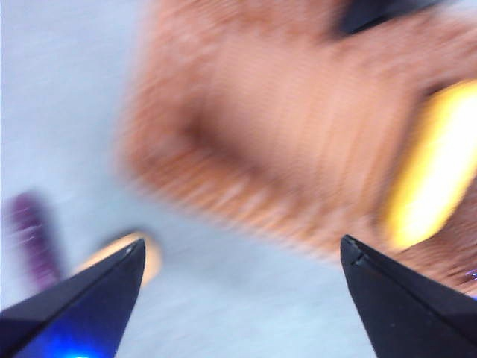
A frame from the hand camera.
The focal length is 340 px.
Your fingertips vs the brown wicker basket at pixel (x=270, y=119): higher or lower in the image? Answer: lower
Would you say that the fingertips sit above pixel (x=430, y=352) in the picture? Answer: yes
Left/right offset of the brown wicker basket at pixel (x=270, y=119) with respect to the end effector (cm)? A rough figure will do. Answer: right by 3
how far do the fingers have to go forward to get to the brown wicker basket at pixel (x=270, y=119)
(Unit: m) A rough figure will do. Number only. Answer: 0.22
